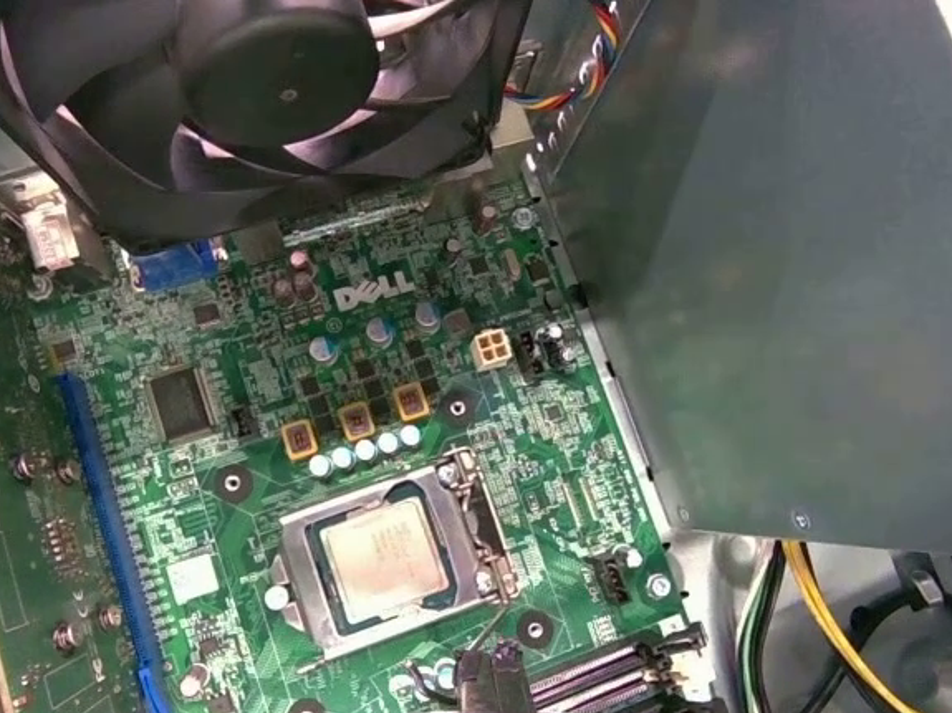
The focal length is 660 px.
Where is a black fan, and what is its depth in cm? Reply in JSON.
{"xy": [197, 116], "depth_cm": 12.1}
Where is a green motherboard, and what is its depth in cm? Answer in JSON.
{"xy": [264, 392], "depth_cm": 21.0}
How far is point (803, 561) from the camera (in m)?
0.198
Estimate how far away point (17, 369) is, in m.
0.170
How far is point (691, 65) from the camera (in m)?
0.141
